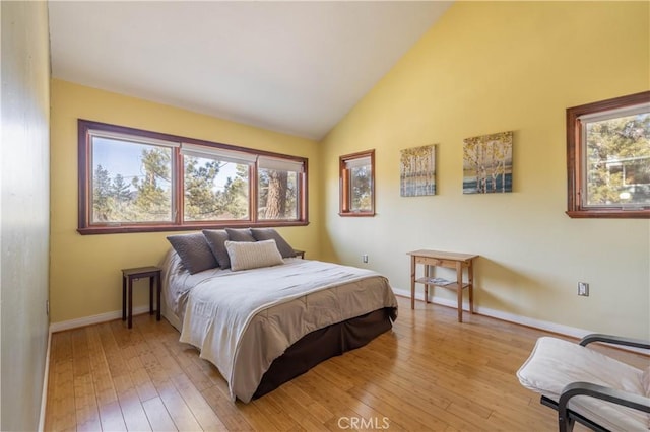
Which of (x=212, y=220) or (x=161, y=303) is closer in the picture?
(x=161, y=303)

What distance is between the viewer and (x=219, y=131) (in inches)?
156

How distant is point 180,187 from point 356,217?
260 cm

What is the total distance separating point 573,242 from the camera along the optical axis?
2691 millimetres

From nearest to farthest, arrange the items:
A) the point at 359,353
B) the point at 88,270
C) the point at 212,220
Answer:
1. the point at 359,353
2. the point at 88,270
3. the point at 212,220

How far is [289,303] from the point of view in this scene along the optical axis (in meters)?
2.06

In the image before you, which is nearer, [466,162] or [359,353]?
[359,353]

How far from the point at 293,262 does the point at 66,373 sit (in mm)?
2132

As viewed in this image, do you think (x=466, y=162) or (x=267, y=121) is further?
(x=267, y=121)

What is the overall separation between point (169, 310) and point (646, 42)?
4973 mm

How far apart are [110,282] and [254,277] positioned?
1.74 m

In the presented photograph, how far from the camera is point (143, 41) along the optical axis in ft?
8.84

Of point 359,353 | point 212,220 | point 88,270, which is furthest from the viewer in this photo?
point 212,220

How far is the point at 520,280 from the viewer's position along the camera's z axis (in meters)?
3.01

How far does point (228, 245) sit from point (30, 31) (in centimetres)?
225

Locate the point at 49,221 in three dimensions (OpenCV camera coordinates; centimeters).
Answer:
(-246, 5, 253)

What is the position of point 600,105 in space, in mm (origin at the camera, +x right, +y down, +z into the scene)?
(2456, -982, 2531)

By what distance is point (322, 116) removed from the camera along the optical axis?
4602mm

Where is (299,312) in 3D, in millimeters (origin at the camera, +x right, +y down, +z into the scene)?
(-189, 708, 2074)

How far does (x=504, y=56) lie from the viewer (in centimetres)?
306

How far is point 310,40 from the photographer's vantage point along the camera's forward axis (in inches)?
127

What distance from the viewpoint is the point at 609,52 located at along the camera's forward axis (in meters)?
2.49

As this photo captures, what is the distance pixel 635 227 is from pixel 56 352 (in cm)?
499
